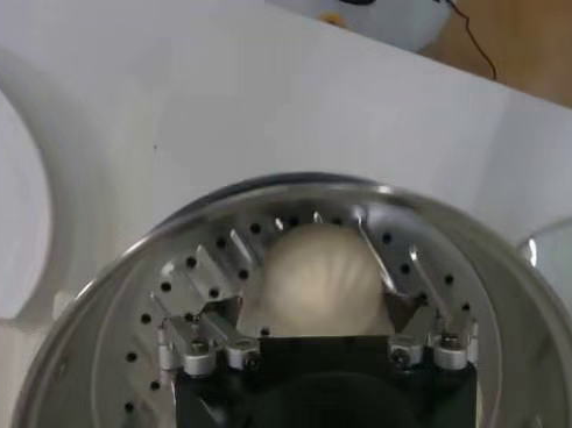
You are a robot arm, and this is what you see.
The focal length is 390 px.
i need the depth for the point at 528,71
Use cm. Roughly is fine.

103 cm

depth from camera for the point at 542,71
Use cm. Roughly is fine.

103 cm

Camera distance of the point at 181,183, in cm? Roughly is fine.

38 cm

Estimate how far from the lens the point at 213,51 is. Use cm. Roughly is fine.

36 cm

If I'm looking through this camera, how far away is the point at 0,386, in cm? Roughly is fine.

20 cm

Estimate how far from the lens the point at 345,44 is. Use cm. Roughly is fine.

37 cm

Can you tell how far the point at 546,26 is from the camera, in cm? Roughly is fine.

101 cm

Distance of the point at 546,26 relative to the point at 528,71, in cm? Roughly is fine.

13 cm

